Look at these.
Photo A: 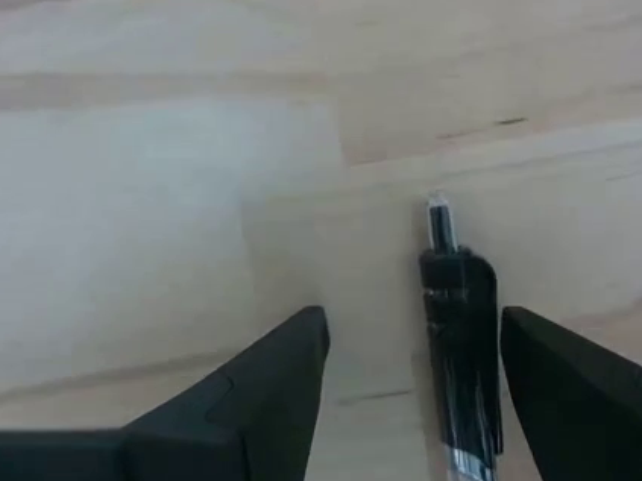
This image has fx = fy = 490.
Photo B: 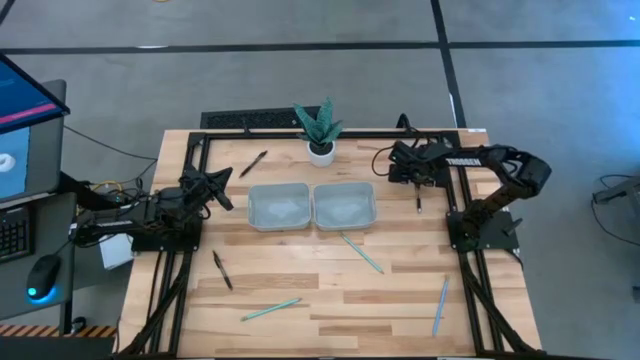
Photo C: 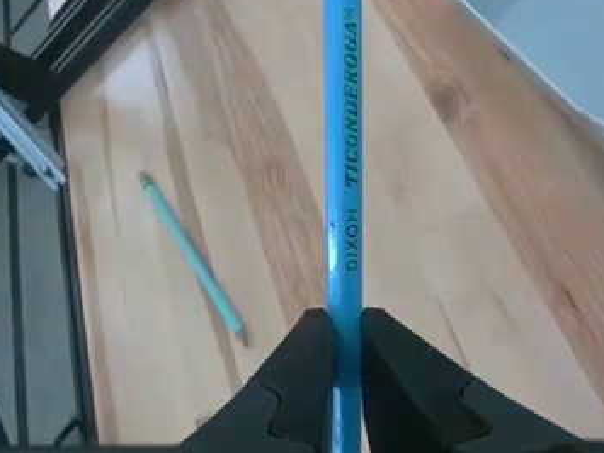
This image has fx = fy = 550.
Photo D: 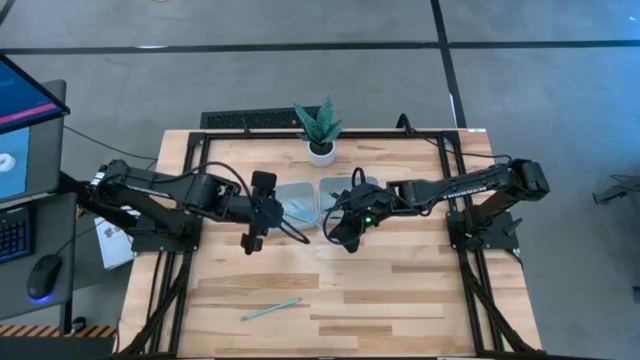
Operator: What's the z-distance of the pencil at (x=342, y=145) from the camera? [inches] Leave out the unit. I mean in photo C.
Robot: 3.9
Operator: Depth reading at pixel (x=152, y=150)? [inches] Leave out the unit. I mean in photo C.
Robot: 17.8
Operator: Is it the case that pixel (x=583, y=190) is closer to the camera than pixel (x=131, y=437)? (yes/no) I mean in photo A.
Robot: No.
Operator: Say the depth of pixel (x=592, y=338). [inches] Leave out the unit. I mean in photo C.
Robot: 9.2
